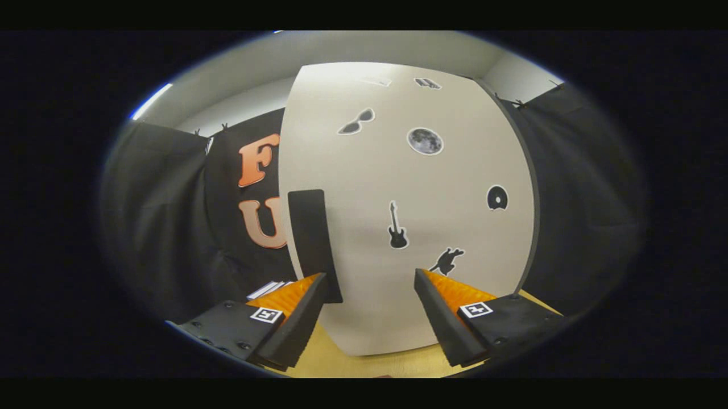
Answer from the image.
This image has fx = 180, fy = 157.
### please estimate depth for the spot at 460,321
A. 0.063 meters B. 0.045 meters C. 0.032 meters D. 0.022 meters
A. 0.063 meters

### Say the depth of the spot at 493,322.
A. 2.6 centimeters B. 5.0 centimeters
B. 5.0 centimeters

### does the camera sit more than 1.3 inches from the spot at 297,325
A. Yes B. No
A. Yes

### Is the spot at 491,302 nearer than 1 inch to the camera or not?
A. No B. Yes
A. No

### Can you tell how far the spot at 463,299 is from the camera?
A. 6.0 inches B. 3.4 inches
B. 3.4 inches

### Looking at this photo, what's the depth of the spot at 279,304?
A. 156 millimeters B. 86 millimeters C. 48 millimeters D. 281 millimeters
B. 86 millimeters

